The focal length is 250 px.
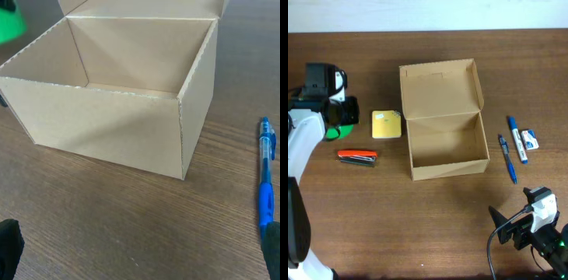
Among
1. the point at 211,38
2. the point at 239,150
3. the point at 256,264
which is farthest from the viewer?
the point at 239,150

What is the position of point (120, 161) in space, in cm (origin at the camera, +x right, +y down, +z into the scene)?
(-2.1, 2.3, 27.4)

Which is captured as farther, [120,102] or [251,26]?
[251,26]

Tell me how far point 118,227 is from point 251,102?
8.51 inches

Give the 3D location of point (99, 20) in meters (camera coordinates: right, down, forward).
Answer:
(-0.049, -0.145, 0.306)

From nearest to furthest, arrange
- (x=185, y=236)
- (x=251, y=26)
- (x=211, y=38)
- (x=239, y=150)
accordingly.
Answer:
1. (x=185, y=236)
2. (x=211, y=38)
3. (x=239, y=150)
4. (x=251, y=26)

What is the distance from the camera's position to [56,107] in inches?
9.52

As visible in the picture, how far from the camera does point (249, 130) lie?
11.02 inches

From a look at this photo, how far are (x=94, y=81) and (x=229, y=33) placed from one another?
0.247 meters

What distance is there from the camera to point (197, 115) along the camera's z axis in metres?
0.248

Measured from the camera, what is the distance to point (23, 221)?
0.251 m

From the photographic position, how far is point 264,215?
0.680 feet

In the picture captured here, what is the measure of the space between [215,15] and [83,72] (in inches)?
7.70

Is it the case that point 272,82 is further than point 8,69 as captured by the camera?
Yes

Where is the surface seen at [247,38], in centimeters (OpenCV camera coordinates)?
(17.5, -16.6, 40.8)

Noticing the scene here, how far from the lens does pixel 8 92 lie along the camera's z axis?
0.254 meters

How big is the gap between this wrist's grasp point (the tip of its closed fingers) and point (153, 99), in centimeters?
11.4

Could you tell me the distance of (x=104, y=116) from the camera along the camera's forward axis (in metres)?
0.222

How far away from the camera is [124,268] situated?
0.206 metres

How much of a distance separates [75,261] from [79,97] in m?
0.141

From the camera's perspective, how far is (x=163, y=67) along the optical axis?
1.052ft

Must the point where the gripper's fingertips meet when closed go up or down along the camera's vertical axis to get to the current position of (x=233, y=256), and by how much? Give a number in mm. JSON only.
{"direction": "down", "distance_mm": 58}

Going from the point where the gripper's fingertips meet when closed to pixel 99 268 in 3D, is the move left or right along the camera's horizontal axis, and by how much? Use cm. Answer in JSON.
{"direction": "left", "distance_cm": 3.4}

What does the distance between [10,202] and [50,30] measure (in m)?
0.199

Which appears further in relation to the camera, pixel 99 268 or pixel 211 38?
pixel 211 38

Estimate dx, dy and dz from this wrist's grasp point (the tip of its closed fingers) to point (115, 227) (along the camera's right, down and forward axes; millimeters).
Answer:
(-23, 46, 136)

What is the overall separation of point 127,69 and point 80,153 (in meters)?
0.132
